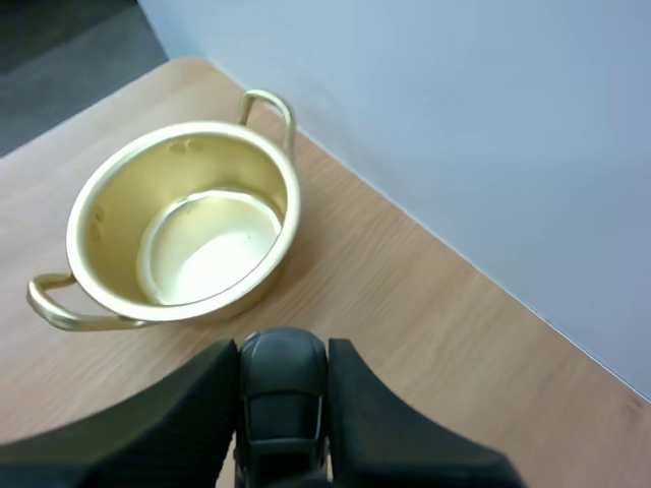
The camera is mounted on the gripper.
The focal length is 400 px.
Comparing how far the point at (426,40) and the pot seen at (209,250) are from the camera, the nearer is the point at (426,40).
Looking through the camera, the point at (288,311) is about 0.309 metres away.
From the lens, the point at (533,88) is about 0.177 metres away.
